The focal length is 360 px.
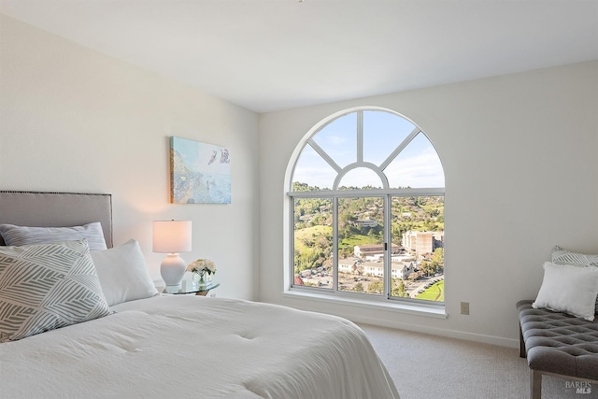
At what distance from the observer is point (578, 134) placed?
10.1ft

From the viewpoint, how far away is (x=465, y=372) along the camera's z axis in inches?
108

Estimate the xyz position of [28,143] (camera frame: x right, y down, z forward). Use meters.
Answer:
(-1.81, -0.37, 2.41)

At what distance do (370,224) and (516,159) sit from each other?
63.2 inches

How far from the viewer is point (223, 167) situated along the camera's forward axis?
13.2ft

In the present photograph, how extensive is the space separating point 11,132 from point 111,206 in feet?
2.72

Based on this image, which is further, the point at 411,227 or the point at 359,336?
the point at 411,227

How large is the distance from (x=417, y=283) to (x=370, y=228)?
2.57 ft

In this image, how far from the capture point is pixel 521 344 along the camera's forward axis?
2.96 metres

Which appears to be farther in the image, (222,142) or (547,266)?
(222,142)

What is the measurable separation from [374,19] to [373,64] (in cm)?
76

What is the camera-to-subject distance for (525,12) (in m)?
2.26

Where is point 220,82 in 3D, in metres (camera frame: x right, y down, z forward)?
(-0.77, -1.15, 3.55)

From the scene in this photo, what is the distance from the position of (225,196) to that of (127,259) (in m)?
1.79

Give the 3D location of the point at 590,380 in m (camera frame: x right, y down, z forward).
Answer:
(1.51, 0.93, 1.86)

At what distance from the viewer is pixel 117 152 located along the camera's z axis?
117 inches

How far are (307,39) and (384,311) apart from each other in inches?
110

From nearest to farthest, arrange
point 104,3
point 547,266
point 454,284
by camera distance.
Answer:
point 104,3 < point 547,266 < point 454,284

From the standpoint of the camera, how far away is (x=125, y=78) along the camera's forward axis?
3.04 metres

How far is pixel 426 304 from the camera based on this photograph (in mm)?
3830

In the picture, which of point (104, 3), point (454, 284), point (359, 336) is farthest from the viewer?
point (454, 284)

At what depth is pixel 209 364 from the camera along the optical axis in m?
1.25

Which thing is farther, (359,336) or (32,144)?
(32,144)
